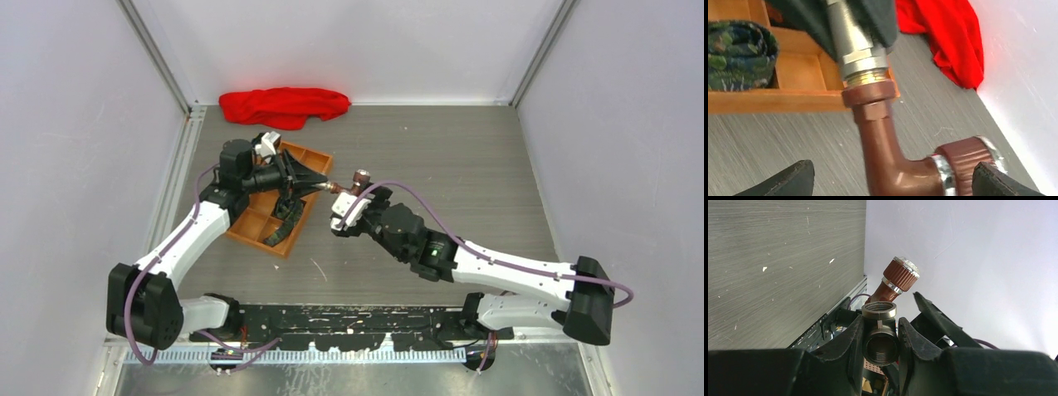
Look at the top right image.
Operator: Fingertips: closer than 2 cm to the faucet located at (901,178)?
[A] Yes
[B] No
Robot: A
